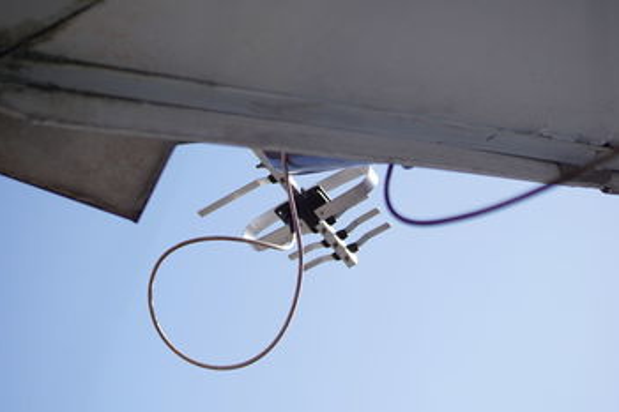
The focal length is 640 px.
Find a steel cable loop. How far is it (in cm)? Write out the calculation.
Location: (241, 241)
Opposite edges: (179, 356), (298, 211)
Apparent span = √((298 - 179)² + (356 - 211)²) = 188 px
Physical span ≈ 36.0 cm
Distance = focal length · physical span / apparent span = 640 · 36.0 / 188 = 122.6 cm
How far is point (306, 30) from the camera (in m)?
0.84
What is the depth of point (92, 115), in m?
0.76
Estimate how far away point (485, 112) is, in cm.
95.4
